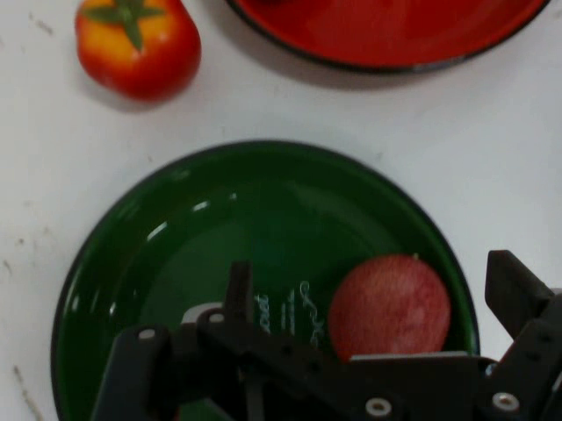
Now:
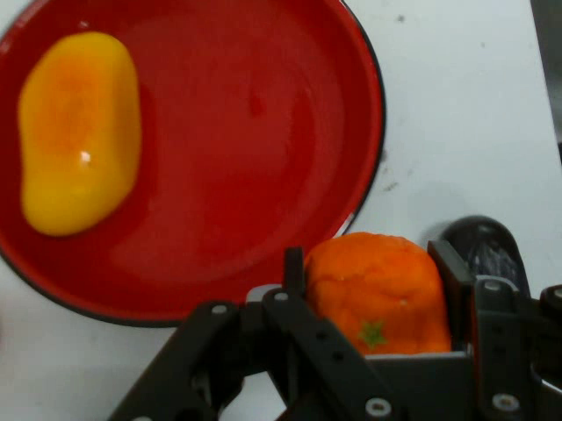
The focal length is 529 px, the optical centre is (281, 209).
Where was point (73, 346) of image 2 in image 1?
[260, 89]
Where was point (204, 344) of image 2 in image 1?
on the gripper
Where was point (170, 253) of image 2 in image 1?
[357, 26]
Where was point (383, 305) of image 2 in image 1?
out of view
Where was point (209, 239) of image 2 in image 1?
[393, 20]
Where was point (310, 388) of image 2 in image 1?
on the gripper
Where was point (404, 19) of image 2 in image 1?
out of view
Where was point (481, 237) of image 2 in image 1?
out of view
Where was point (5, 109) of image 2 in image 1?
out of view
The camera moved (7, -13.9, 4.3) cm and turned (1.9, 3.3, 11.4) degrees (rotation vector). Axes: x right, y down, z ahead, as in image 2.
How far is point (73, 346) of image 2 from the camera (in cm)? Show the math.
In image 1: (260, 89)
Lens distortion: small
With the camera's turn undone = (260, 89) rotated by (-1.9, -3.3, -11.4) degrees = (208, 116)
Shift in y = 116 - 346 = -230 px
Pixels from centre = 116 - 209 = -93 px
Depth = (focal length * move down - pixels from centre * move ahead) / shift = (529 * (-13.9) - (-93) * 4.3) / (-230) = (-7353.1 - (-399.9)) / (-230) = -6953.2 / (-230) = 30.2 cm
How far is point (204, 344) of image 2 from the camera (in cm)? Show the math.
In image 1: it moves with the camera, so can't triangulate
Estimated depth: about 12.3 cm
